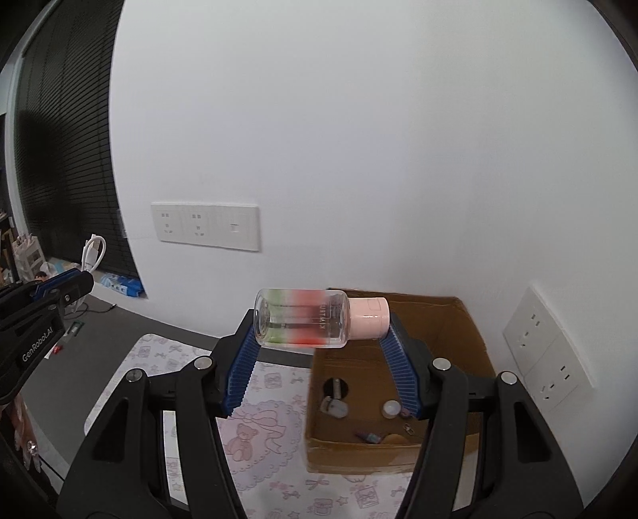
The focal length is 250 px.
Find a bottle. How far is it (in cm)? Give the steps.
Position in the image: (295, 317)
Edges: (254, 317), (389, 320)
Apparent size = √((389 − 254)² + (320 − 317)²) = 135 px
Actual size ≈ 6.0 cm
Depth = focal length × actual size / apparent size = 250 × 6.0 / 135 = 11.1 cm
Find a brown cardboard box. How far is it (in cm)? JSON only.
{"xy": [439, 321], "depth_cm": 46.5}
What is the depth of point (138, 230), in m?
0.460
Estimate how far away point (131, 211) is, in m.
0.438
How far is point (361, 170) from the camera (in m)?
0.355
